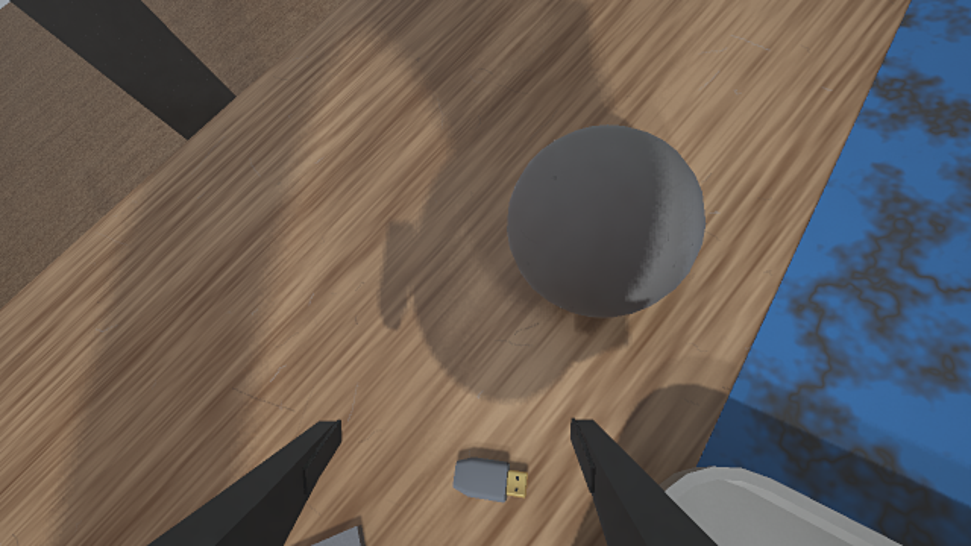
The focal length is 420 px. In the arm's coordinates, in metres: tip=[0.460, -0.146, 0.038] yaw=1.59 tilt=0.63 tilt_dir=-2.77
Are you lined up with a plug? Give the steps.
Plug: pixel (489, 480)
Going straight down, the gripper lands at: (489, 438)
Offset right in the image ≈ 0.001 m
Offset up in the image ≈ -0.014 m
Image right, in the arm's axes = (cos(yaw), sin(yaw)) = (cos(1.59), sin(1.59)) = (-0.019, 1.000)
Image up, in the arm's axes = (-sin(yaw), cos(yaw)) = (-1.000, -0.019)
Move = offset right × image right + offset up × image up = 0.001 × (-0.019, 1.000) + (-0.014) × (-1.000, -0.019) = (0.014, 0.001) m
Target = tip + move = (0.460, -0.146) + (0.014, 0.001) = (0.474, -0.145) m
Length of the move = √(0.014² + 0.001²) = 0.014 m
Lined up (within 0.02 m)? 0.014 < 0.02, so yes
